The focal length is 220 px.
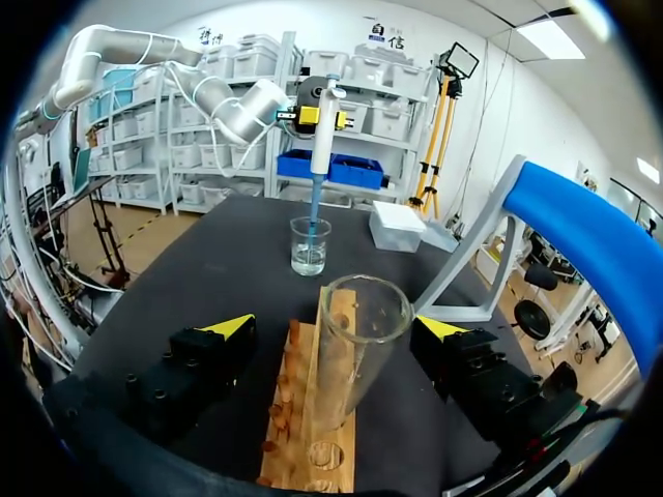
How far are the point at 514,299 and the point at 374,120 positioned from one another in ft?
6.754

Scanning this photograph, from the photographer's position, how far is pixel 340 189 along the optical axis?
2.108m

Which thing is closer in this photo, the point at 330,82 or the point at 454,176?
the point at 330,82

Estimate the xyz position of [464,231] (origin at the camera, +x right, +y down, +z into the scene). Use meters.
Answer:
(1.657, -0.141, 2.474)

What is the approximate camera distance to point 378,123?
1.433 meters

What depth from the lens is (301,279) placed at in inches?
14.10

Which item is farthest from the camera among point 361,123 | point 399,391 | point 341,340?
point 361,123

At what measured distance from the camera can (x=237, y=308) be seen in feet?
0.924

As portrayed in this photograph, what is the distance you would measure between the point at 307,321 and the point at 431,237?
333 mm

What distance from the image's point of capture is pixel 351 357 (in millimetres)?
69

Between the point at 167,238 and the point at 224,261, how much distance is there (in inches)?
71.63

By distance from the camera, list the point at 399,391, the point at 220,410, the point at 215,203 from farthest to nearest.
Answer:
the point at 215,203 → the point at 399,391 → the point at 220,410

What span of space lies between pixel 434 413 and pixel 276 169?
183.2cm

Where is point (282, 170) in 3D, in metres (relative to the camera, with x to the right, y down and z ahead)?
(-0.430, -0.577, 1.650)

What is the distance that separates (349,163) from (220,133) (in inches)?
57.38

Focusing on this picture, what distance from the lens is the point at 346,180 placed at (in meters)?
1.656

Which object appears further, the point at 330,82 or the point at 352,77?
the point at 352,77

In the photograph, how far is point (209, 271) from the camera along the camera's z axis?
33.1 centimetres

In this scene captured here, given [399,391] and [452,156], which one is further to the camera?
[452,156]

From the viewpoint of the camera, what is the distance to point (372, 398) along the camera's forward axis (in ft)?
0.644

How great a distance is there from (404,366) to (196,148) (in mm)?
2271

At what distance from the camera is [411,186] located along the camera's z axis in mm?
1703

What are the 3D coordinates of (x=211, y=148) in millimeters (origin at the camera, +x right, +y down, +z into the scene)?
(-1117, -844, 1608)
